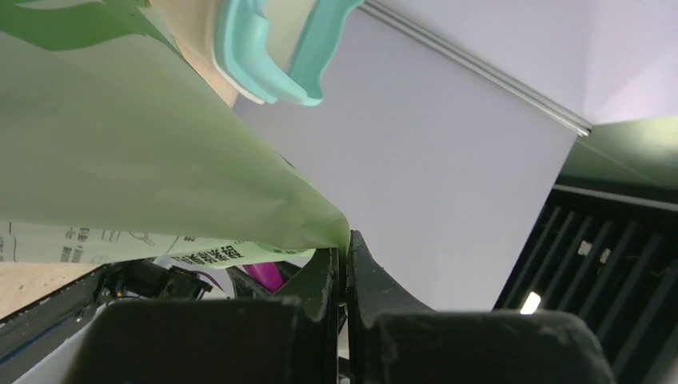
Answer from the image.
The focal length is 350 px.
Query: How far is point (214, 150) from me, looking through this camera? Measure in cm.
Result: 13.2cm or so.
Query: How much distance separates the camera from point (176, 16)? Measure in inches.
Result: It's roughly 13.4in from the lens.
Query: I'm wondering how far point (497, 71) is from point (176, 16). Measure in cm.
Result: Best guess: 88.5cm.
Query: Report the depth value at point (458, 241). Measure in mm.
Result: 1017mm or so.
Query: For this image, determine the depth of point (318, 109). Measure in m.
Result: Somewhere near 0.944m.
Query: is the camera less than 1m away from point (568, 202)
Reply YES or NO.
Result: NO
